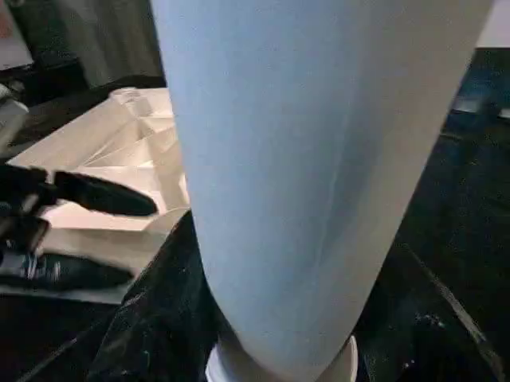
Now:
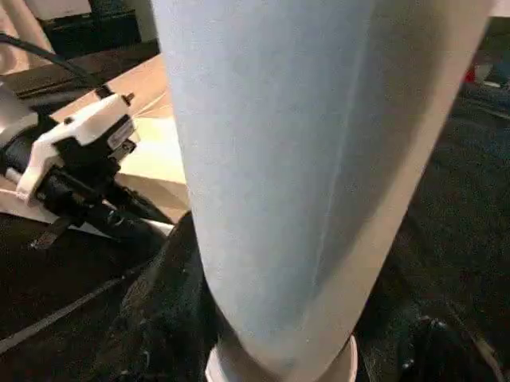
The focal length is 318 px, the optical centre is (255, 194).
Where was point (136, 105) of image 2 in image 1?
[82, 154]
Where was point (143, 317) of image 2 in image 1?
on the gripper
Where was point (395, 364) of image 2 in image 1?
on the gripper
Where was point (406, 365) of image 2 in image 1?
on the gripper
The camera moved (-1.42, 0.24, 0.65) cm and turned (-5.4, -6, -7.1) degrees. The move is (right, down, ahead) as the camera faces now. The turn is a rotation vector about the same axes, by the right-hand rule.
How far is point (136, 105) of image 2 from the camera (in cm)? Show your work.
Match in image 1: (82, 154)
Lens distortion: small
Without the rotation = (82, 154) rotated by (5.4, 6, 7.1) degrees = (128, 107)
Disparity in x = 128 - 136 = -8 px, too small to triangulate
Depth by eye ≈ 41.8 cm
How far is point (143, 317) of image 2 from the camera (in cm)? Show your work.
Match in image 1: it moves with the camera, so can't triangulate
Depth by eye ≈ 6.1 cm
